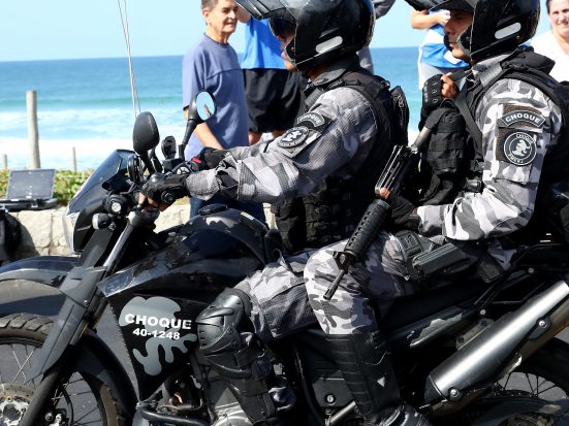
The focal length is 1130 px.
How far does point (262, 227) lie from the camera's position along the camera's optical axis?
13.1 ft

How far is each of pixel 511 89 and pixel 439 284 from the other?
698 mm

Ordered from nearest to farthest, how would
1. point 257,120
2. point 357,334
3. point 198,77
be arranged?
point 357,334 → point 198,77 → point 257,120

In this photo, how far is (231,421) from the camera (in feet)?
12.6

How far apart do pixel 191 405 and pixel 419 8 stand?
63.0 inches

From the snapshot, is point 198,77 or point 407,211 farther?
point 198,77

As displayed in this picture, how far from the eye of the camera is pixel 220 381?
3.80m

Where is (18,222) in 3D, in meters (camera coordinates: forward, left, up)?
(8.28, 1.94, -0.07)

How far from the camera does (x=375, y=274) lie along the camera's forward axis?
370cm

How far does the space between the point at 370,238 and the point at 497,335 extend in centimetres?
56

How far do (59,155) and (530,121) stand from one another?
3104 centimetres

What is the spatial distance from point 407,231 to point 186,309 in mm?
786

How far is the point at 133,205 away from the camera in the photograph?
379 cm

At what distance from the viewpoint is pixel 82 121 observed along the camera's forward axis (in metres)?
49.0

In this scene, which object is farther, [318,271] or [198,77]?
[198,77]

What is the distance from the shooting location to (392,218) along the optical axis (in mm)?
3797

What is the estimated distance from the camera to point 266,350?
149 inches

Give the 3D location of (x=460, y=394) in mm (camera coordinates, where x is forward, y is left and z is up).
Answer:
(3712, -582, -603)

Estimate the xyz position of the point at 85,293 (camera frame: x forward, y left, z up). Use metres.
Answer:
(3.91, 0.69, -0.28)

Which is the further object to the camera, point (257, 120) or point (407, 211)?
point (257, 120)

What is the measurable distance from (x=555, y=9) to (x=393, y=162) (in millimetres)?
4530

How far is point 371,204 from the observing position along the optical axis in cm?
362

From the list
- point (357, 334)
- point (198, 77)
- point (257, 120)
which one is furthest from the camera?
point (257, 120)
